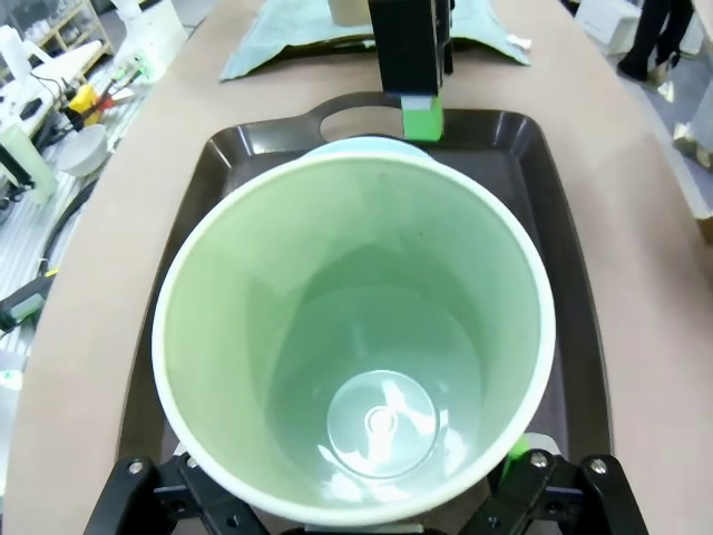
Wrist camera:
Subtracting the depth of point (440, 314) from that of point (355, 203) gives -2.4 centimetres.
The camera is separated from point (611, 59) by 180.4 centimetres.
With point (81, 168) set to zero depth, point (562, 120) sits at -25.4 centimetres.
